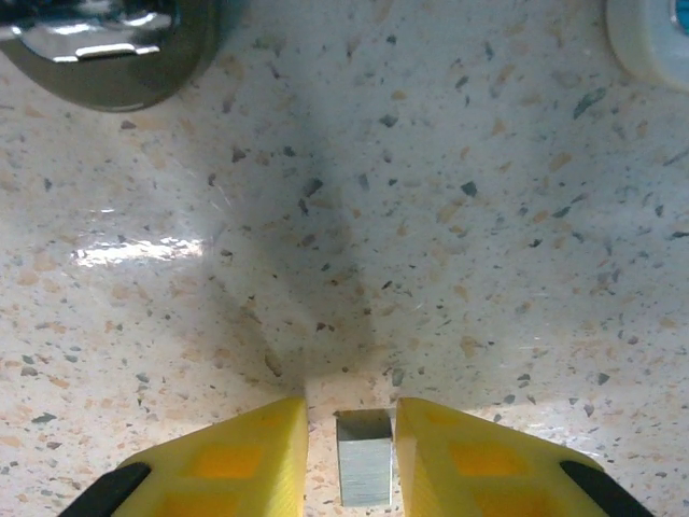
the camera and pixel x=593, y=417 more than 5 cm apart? Yep
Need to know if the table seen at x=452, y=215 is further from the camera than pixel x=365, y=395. Nope
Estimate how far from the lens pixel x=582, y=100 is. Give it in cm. 6.3 cm
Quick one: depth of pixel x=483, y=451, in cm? 7.1 cm
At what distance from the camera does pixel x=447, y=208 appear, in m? 0.071 m
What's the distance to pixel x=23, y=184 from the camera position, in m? 0.066 m
